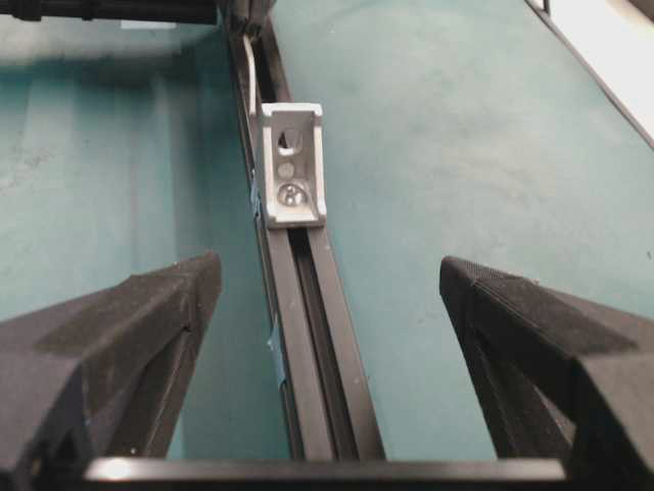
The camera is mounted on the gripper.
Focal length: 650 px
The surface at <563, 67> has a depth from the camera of 0.377 meters.
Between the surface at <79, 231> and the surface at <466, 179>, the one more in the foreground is the surface at <79, 231>.
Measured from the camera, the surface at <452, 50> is 0.373 meters away.
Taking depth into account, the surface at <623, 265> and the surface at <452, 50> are 0.168 meters apart.
